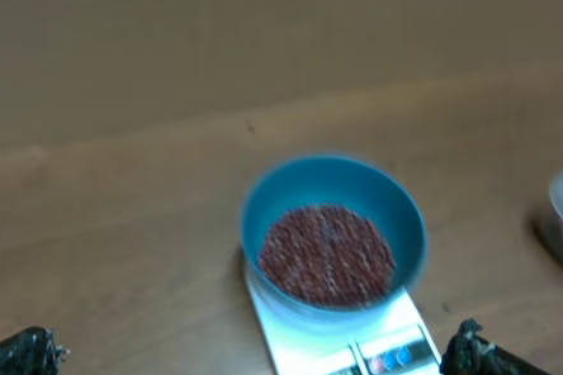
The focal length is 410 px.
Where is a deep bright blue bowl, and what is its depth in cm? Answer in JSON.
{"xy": [326, 179], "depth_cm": 44.0}
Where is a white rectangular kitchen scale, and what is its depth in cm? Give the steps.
Pixel: (354, 359)
Edge pixels: (271, 354), (414, 308)
Size in pixels = √((414 − 271)² + (354 − 308)²) = 150 px
Physical size ≈ 15.2 cm
Distance from the camera = focal length × physical size / size in pixels = 410 × 15.2 / 150 = 41.5 cm
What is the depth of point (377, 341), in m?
0.40
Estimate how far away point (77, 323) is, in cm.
42.4
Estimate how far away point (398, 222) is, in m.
0.41
